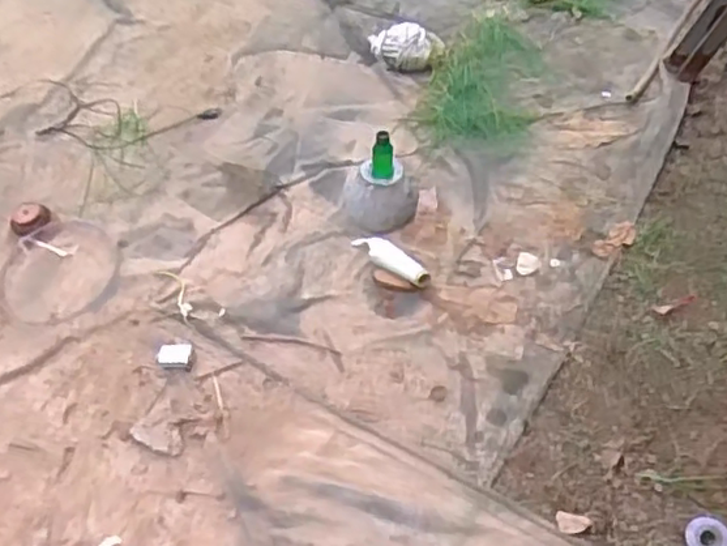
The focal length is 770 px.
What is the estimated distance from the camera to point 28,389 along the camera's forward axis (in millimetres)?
1401

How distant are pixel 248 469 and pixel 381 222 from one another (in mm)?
543

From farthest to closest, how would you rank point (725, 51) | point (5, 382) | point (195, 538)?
point (725, 51)
point (5, 382)
point (195, 538)

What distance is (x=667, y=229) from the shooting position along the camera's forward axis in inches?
60.40

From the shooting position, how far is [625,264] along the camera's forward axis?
148.7 centimetres

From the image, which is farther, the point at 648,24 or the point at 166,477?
the point at 648,24

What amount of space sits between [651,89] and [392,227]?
2.352 ft

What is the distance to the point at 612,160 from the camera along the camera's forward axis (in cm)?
166.1

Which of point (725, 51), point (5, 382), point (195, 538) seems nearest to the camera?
point (195, 538)

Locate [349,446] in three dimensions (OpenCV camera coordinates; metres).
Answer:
(-0.024, 0.296, 1.317)

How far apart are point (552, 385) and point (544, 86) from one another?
0.772 meters

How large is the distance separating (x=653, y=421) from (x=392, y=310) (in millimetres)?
507

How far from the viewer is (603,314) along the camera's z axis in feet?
4.702

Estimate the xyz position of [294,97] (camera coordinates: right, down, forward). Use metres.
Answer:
(-0.160, -0.406, 1.786)

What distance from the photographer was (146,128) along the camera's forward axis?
1.743m

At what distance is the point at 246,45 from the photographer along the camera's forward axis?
6.198 ft

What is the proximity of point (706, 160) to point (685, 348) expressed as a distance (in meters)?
0.478

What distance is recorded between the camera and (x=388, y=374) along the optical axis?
55.10 inches

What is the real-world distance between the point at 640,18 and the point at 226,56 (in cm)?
102.6

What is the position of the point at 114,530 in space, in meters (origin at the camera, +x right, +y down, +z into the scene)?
(-0.402, 0.416, 1.254)

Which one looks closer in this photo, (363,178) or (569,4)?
(363,178)

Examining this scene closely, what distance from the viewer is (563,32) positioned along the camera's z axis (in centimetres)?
190.9

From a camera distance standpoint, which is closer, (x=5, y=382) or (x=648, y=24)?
(x=5, y=382)
